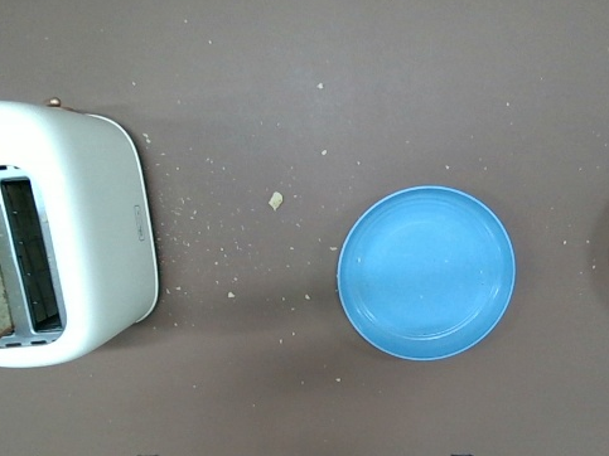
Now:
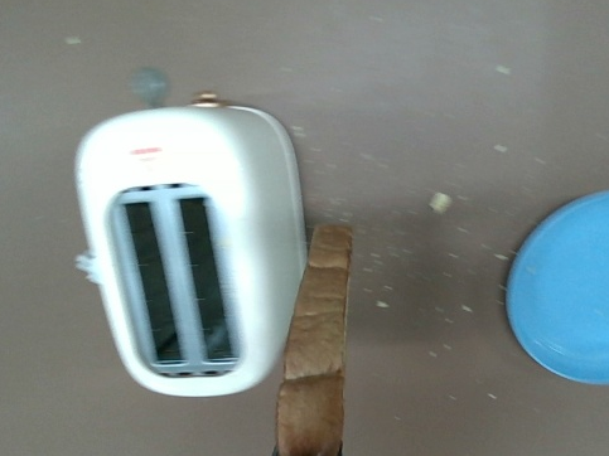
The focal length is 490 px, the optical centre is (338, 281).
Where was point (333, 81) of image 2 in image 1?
[176, 94]
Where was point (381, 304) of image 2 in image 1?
[231, 295]
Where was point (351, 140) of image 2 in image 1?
[194, 146]
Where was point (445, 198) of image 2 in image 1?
[282, 197]
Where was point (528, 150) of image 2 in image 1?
[348, 154]
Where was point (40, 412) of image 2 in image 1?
out of view
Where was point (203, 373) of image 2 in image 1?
[31, 343]
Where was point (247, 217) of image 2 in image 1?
[66, 196]
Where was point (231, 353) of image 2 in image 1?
[60, 324]
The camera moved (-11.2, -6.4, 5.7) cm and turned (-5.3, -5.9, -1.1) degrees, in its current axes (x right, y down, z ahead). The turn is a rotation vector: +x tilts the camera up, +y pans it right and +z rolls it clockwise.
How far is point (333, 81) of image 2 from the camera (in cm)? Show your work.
Match in image 1: (176, 94)
Lens distortion: small
Corrected for the turn = (176, 94) rotated by (5.3, 5.9, 1.1) degrees = (229, 44)
Parallax in x = 229 − 333 = -104 px
Pixels from centre = 229 − 338 = -109 px
Depth = (focal length × move right − pixels from centre × move ahead) ÷ parallax = (490 × (-11.2) − (-109) × 5.7) ÷ (-104) = (-5488 − (-621.3)) ÷ (-104) = -4866.7 ÷ (-104) = 46.8 cm
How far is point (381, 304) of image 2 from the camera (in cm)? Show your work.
Match in image 1: (231, 295)
Lens distortion: small
Corrected for the turn = (231, 295) rotated by (5.3, 5.9, 1.1) degrees = (283, 248)
Parallax in x = 283 − 381 = -98 px
Pixels from centre = 283 − 338 = -55 px
Depth = (focal length × move right − pixels from centre × move ahead) ÷ parallax = (490 × (-11.2) − (-55) × 5.7) ÷ (-98) = (-5488 − (-313.5)) ÷ (-98) = -5174.5 ÷ (-98) = 52.8 cm
